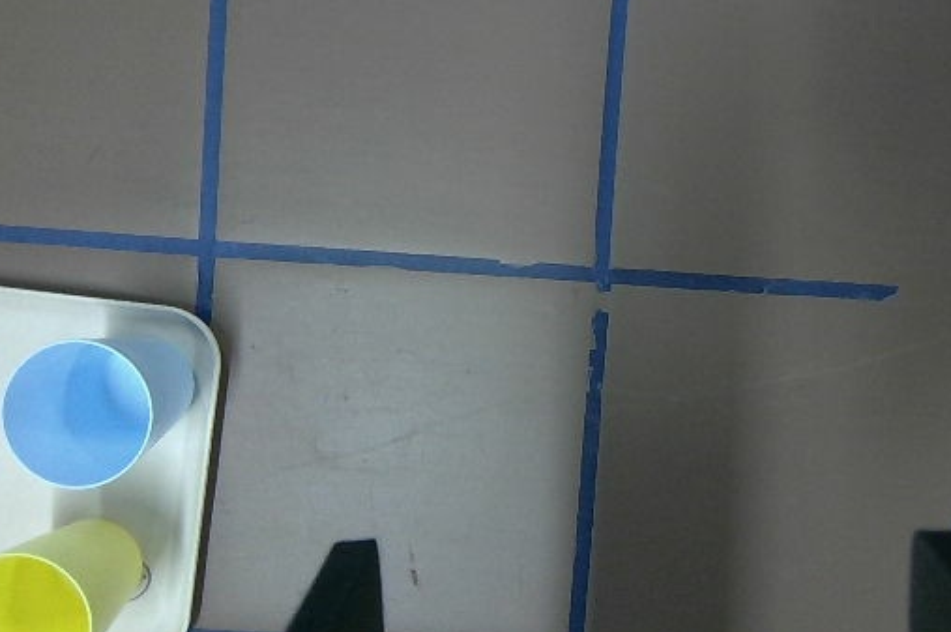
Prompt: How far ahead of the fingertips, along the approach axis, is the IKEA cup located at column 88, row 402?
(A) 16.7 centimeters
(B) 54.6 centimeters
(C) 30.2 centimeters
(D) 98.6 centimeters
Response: C

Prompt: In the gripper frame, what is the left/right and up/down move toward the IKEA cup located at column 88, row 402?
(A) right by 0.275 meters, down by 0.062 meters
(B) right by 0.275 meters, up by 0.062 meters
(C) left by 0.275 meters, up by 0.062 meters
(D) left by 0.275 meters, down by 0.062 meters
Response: D

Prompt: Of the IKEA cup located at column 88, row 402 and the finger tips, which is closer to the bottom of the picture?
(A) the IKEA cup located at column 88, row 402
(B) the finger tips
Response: B

